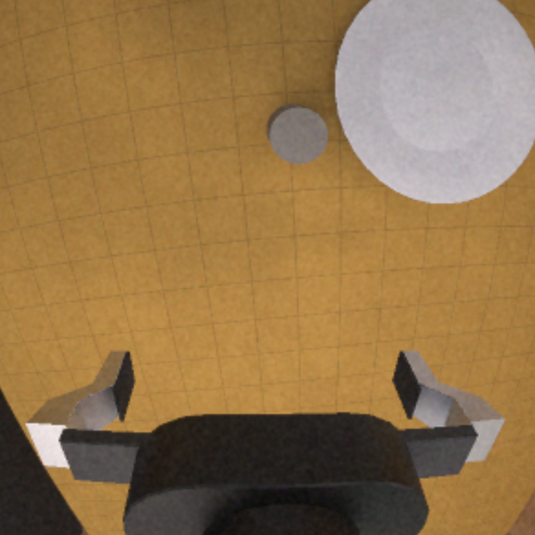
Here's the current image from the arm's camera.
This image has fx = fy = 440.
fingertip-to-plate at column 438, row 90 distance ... 9.6 inches
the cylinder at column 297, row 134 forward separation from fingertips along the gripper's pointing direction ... 5.9 inches
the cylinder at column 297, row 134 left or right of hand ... right
